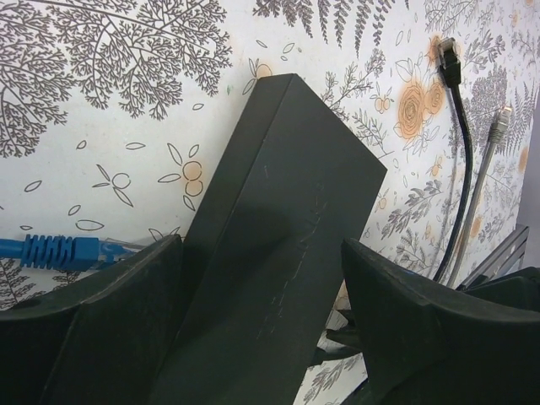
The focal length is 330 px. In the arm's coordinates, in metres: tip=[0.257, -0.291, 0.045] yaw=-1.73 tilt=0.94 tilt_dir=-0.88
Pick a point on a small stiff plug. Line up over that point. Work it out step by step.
Small stiff plug: pixel (449, 61)
Spot straight below the gripper: (258, 244)
Error right in the image ≈ 0.212 m
Error up in the image ≈ 0.106 m
Image right, in the arm's axes = (cos(yaw), sin(yaw)) = (cos(-1.73), sin(-1.73)) = (-0.159, -0.987)
Image up, in the arm's axes = (-sin(yaw), cos(yaw)) = (0.987, -0.159)
Move = error right × image right + error up × image up = 0.212 × (-0.159, -0.987) + 0.106 × (0.987, -0.159) = (0.071, -0.226) m
Target = tip + move = (0.257, -0.291) + (0.071, -0.226) = (0.328, -0.517) m
Length of the move = √(0.071² + (-0.226)²) = 0.237 m
Lined up before the move (within 0.02 m)? 0.237 ≥ 0.02, so no
